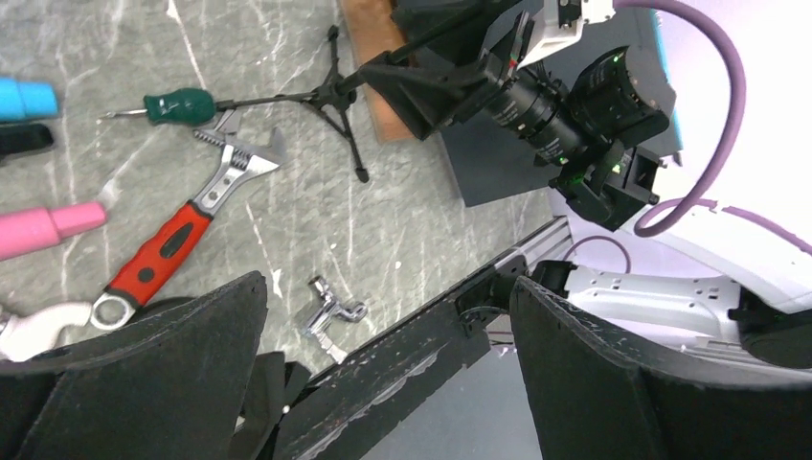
**Question:** If someone accidentally deleted half the image and the pink microphone vanished, which half went, right or left?
**Answer:** left

**Question:** With the camera's leftward direction counted as positive, is the sideways correction the gripper needs to line up with the pink microphone positive or negative?
**Answer:** positive

